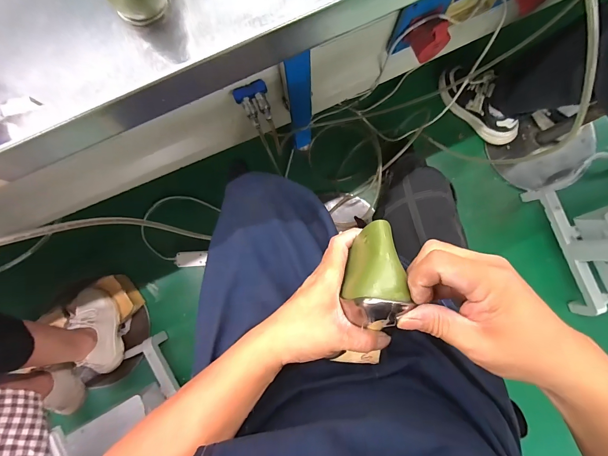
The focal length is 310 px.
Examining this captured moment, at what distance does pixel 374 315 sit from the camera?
243 millimetres

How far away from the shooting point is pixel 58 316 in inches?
37.26

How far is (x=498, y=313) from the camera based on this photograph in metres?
0.21

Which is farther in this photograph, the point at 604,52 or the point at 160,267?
the point at 160,267

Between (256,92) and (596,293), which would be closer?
(256,92)

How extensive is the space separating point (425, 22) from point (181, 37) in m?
0.55

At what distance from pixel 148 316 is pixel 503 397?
0.95 metres

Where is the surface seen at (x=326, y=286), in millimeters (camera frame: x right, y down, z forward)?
(21, 56, 299)

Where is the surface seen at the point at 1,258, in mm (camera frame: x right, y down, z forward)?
(-952, 96, 971)

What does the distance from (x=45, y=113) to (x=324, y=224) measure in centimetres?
35.8

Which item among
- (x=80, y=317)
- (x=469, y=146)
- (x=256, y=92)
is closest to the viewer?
(x=256, y=92)

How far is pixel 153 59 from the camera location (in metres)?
0.28

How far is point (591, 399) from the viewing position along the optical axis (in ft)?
0.69

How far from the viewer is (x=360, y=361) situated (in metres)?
0.34

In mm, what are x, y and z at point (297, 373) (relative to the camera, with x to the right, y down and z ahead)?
(-7, 171, 363)

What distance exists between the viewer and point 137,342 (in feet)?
3.11

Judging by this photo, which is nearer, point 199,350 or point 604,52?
point 199,350

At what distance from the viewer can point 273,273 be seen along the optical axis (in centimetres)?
46.3

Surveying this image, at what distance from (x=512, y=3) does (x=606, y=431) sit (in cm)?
84.1

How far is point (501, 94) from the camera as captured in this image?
825 mm

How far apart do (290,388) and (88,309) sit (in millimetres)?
744

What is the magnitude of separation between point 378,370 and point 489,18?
804 mm

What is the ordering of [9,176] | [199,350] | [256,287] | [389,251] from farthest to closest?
[256,287]
[199,350]
[9,176]
[389,251]
